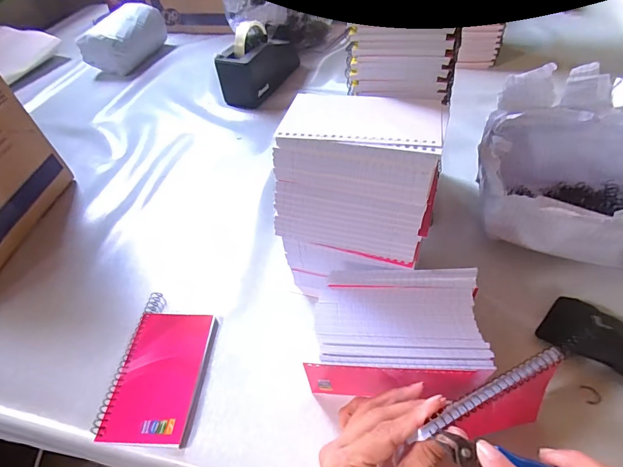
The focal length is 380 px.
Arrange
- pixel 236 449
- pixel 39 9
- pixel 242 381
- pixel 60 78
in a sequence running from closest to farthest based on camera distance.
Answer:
pixel 236 449 → pixel 242 381 → pixel 60 78 → pixel 39 9

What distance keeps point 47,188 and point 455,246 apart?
0.585 m

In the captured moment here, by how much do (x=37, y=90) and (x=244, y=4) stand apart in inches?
19.01

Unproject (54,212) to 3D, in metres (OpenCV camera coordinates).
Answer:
(-0.386, -0.032, 0.563)

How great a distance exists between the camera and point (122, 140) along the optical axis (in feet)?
2.261

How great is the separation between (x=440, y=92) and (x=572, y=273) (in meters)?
0.253

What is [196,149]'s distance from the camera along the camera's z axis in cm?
64.5

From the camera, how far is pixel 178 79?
81.3cm

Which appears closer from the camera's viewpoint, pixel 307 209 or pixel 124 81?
pixel 307 209

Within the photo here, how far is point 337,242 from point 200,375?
0.194 metres

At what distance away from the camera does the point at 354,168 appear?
0.991ft

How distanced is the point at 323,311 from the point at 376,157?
0.137m

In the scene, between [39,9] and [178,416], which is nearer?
[178,416]

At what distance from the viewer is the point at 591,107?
1.413ft

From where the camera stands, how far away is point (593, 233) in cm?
34.1

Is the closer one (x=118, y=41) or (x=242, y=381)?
(x=242, y=381)

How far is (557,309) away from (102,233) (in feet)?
1.865

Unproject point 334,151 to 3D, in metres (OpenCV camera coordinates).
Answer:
(0.018, -0.066, 0.299)

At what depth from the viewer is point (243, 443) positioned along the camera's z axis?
0.332 metres

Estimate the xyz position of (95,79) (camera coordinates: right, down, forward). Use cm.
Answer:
(-49.9, -35.5, 86.7)

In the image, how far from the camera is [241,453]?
0.326 m

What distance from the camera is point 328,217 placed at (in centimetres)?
33.6

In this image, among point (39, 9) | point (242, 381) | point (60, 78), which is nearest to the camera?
point (242, 381)
